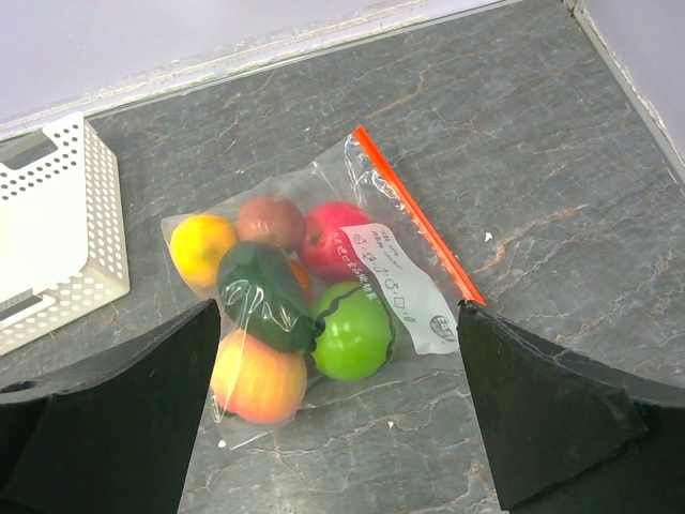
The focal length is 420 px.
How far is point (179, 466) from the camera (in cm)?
11.2
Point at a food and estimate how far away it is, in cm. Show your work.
Location: (258, 384)
Edges: (243, 418), (270, 348)
Apparent size = sqrt((270 - 243)**2 + (418 - 348)**2) = 75 px
Physical size ~ 5.8 cm
Distance from the camera = focal length * physical size / apparent size = 420 * 5.8 / 75 = 32.5 cm
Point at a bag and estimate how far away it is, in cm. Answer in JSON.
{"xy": [329, 273], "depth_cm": 35.6}
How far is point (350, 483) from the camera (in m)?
0.340
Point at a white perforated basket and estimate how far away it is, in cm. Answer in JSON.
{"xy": [62, 246], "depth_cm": 57.0}
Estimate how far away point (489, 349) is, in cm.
11.9
